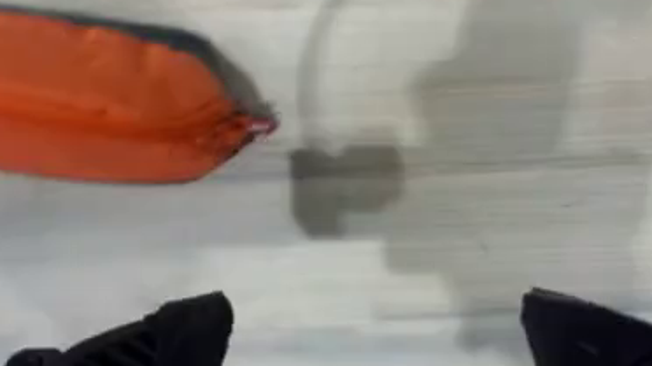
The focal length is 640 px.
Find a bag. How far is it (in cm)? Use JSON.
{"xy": [67, 97], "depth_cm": 27.0}
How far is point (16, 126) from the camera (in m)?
0.285
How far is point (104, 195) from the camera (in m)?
0.371
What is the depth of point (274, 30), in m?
0.338
